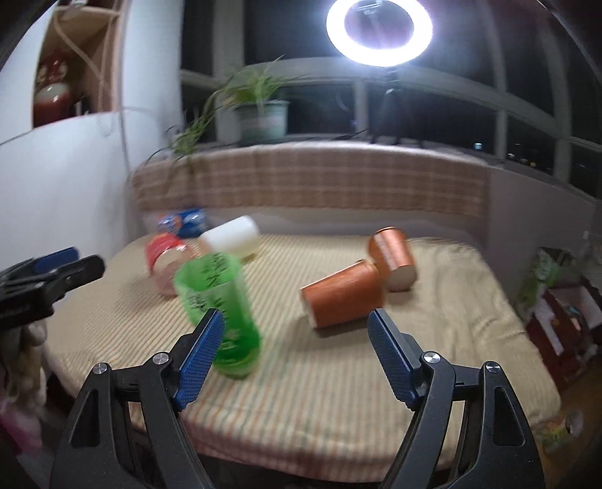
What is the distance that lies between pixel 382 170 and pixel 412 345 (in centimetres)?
41.6

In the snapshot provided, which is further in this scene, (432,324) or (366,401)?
(432,324)

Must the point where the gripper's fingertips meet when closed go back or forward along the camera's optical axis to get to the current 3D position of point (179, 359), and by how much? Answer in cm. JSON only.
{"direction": "back", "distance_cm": 5.6}

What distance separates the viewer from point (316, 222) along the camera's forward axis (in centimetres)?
50.6

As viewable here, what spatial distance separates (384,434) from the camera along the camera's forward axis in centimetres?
14.4

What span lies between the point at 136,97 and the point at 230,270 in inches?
27.97

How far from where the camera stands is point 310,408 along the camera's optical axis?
177 millimetres

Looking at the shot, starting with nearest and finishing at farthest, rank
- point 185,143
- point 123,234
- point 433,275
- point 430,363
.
1. point 430,363
2. point 433,275
3. point 185,143
4. point 123,234

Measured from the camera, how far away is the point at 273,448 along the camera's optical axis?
142mm

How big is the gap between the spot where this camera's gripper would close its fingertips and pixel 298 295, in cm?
20.2

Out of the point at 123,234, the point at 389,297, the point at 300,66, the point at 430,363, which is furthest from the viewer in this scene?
the point at 300,66

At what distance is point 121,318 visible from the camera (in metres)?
0.278

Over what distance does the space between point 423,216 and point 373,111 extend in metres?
0.821

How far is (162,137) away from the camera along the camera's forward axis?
63.8cm

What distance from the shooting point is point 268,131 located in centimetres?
52.9

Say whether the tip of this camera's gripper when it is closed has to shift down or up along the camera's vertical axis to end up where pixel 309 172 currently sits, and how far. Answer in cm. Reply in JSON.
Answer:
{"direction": "up", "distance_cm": 19.5}

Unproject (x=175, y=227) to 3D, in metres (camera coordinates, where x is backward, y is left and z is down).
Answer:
(-0.496, 0.289, -0.054)

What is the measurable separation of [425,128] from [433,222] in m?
0.882

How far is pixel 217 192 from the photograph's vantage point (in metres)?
0.511

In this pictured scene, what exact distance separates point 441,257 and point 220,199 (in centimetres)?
49.1

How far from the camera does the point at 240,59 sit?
0.914 metres

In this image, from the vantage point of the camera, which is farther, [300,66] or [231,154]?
[300,66]

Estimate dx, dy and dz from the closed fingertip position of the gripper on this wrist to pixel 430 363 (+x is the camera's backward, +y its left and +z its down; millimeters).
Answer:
(62, -48, 5)

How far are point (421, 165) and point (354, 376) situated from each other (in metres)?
0.407

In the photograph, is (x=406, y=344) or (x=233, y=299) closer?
(x=406, y=344)

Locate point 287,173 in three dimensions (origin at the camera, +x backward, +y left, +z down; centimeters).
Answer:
(-46.5, 1.9, -15.8)

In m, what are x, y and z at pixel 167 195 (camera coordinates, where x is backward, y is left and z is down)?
(-0.540, 0.347, -0.147)
